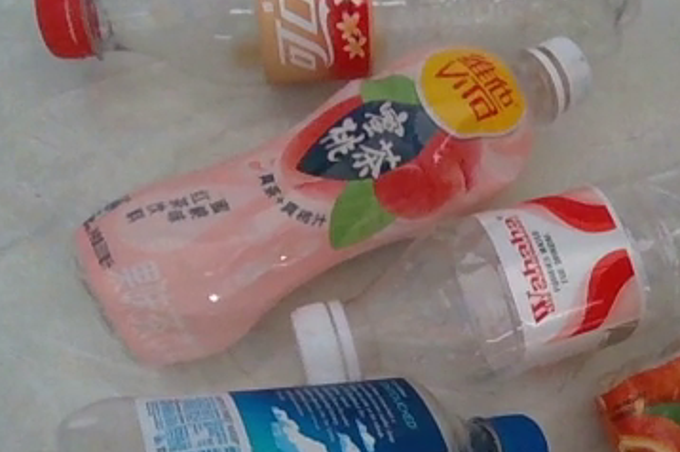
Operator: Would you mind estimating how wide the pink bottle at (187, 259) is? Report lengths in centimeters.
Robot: Roughly 5.2 centimeters
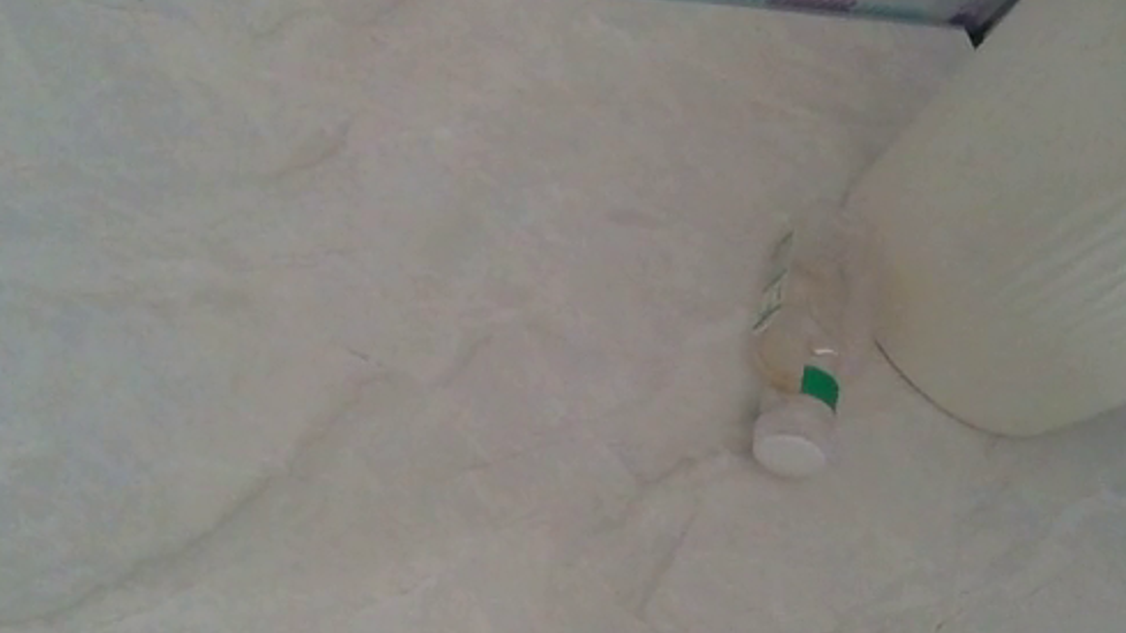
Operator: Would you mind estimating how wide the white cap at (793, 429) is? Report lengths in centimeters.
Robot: Roughly 3.9 centimeters
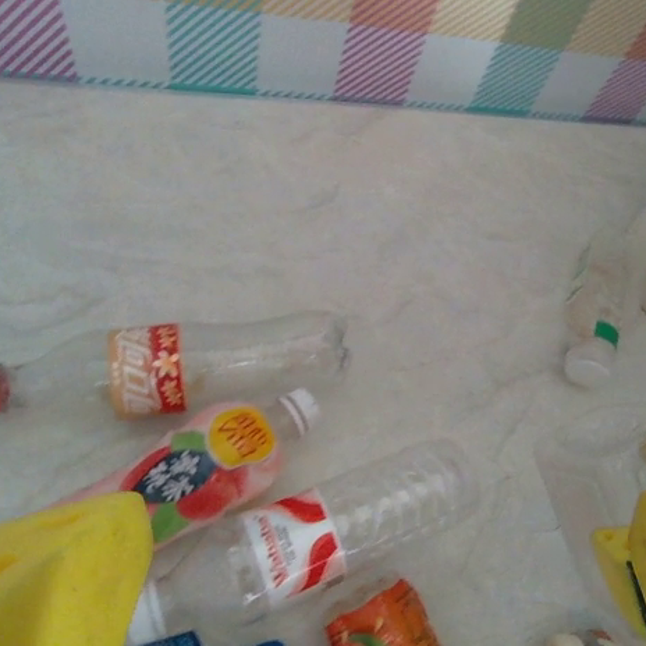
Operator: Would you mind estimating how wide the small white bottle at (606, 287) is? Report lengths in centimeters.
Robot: Roughly 6.0 centimeters
